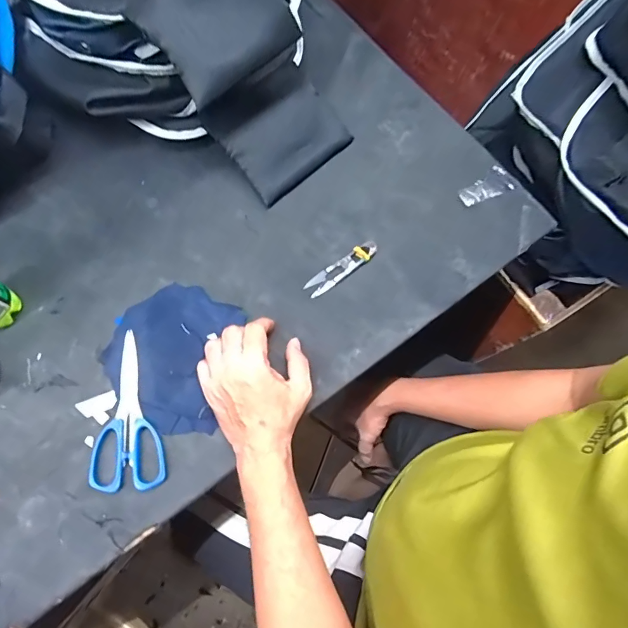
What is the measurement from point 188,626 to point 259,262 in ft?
3.718

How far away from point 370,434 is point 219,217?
0.401m

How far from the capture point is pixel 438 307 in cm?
50.9

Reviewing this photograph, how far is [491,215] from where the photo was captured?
21.70 inches

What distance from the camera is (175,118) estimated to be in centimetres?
52.6

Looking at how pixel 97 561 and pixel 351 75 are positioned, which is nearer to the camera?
pixel 97 561

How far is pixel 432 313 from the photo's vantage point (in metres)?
0.504

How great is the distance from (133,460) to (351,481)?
15.68 inches

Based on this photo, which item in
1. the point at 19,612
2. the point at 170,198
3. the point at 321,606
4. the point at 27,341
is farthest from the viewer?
the point at 170,198

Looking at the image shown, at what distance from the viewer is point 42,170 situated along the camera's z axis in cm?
52.2

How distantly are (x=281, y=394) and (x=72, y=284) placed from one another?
30.4cm

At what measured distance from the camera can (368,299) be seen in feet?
1.634

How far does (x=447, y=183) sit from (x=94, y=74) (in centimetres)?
45.7

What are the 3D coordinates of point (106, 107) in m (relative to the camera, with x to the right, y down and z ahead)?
(-0.254, -0.249, 0.488)

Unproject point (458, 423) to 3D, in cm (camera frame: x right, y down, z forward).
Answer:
(19.6, 15.2, 55.8)

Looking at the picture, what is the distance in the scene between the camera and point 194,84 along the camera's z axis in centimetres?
43.4

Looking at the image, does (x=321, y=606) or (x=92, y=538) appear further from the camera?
(x=92, y=538)

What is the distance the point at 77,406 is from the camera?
431mm

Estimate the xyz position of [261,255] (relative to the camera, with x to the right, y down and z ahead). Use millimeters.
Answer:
(-68, -72, 513)

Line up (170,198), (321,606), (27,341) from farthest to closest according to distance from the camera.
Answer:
(170,198)
(27,341)
(321,606)

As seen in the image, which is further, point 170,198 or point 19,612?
point 170,198

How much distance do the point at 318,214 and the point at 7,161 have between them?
0.406 m

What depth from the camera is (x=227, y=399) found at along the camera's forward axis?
40.7 centimetres
